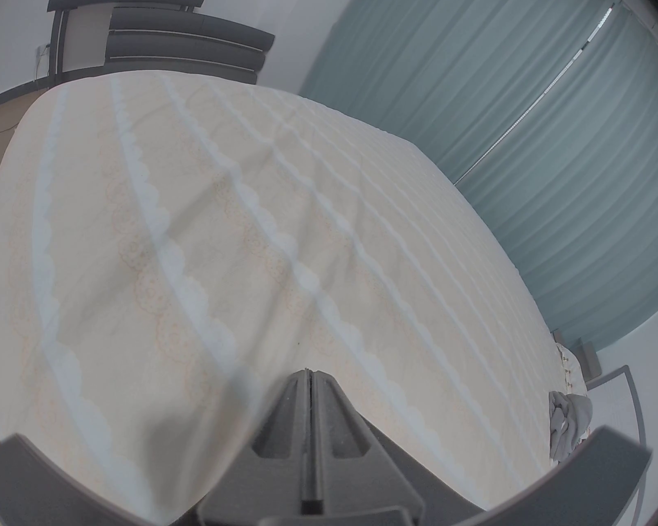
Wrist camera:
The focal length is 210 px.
Q: What distance separates pixel (284,126) from the camera?
(A) 20 centimeters (B) 14 centimeters (C) 10 centimeters (D) 29 centimeters
A: (D)
Q: Along the viewing direction, how far away is pixel (311,164)?
(A) 13 centimeters (B) 93 centimeters (C) 48 centimeters (D) 25 centimeters
A: (D)
Q: Estimate the distance from the camera to pixel (293,130).
(A) 70 centimeters (B) 45 centimeters (C) 19 centimeters (D) 29 centimeters
A: (D)
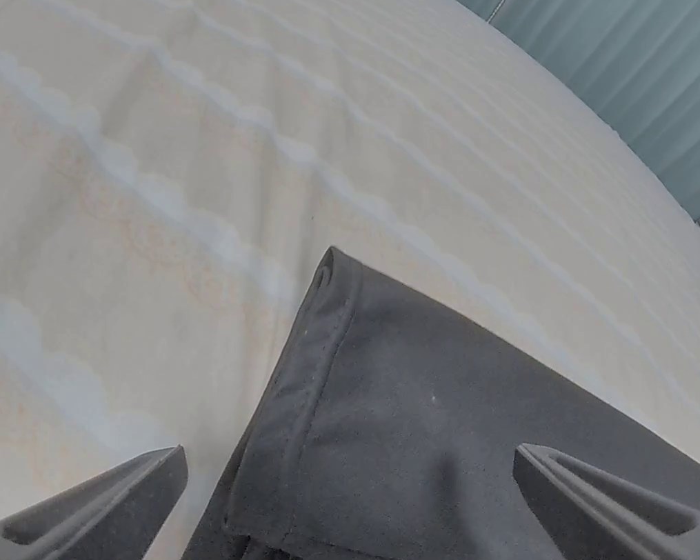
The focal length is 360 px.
Q: What distance separates pixel (370,308) from the camera?
(A) 7 centimeters (B) 27 centimeters (C) 14 centimeters
A: (C)
Q: Along the viewing direction, how far away is pixel (616,552)?
(A) 5 centimeters (B) 3 centimeters (C) 1 centimeter (D) 2 centimeters
A: (A)
Q: Estimate the distance from the camera to pixel (485,62).
(A) 53 centimeters (B) 87 centimeters (C) 32 centimeters (D) 20 centimeters
A: (A)
